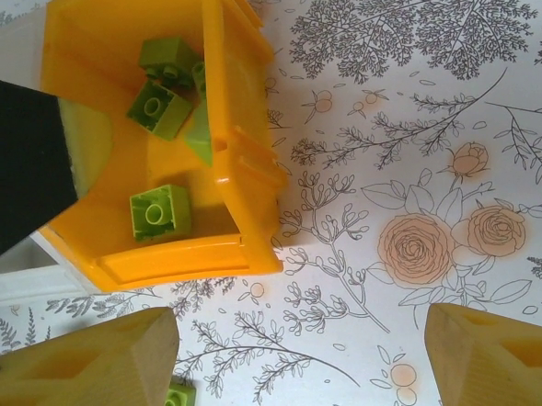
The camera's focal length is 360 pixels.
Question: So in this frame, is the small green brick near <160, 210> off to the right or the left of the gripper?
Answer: left

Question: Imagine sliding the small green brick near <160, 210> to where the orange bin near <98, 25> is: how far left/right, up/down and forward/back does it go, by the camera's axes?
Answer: left by 3.7cm, up by 11.9cm and back by 0.7cm

